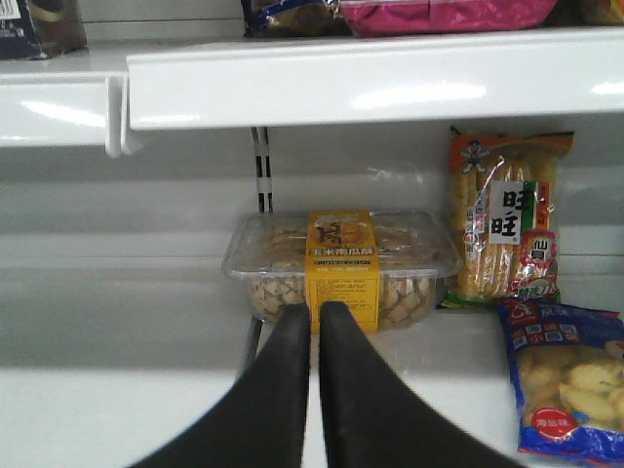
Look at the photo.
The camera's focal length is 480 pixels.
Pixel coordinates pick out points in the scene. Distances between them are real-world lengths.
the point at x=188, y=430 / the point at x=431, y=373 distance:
425 mm
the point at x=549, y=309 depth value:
486 mm
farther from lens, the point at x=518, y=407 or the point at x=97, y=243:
the point at x=97, y=243
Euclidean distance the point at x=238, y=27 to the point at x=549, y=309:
444 mm
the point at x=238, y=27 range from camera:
537 mm
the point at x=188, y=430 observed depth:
67 mm
